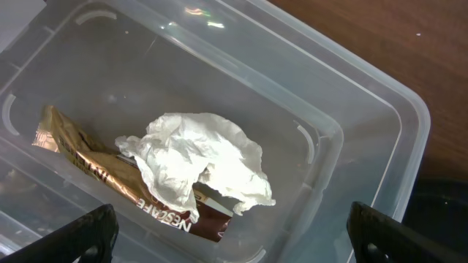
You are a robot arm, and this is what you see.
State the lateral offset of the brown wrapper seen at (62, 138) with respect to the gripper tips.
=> Left 0.14 meters.
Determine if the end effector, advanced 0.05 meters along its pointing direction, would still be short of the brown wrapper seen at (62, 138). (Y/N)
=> Y.
